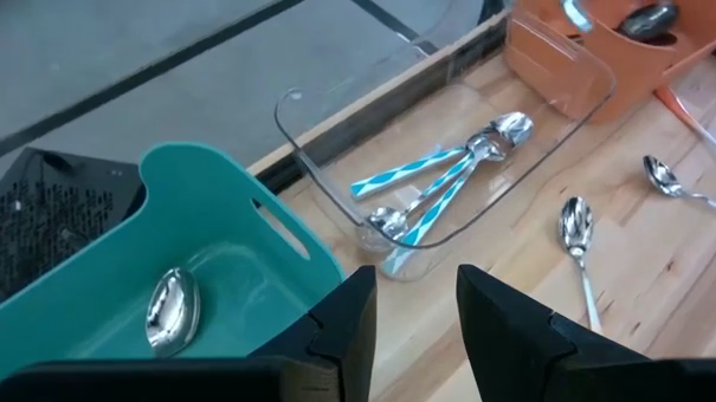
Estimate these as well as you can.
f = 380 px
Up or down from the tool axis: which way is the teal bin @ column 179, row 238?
down

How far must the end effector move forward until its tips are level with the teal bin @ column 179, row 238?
18.7 cm

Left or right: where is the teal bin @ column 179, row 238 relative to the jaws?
left

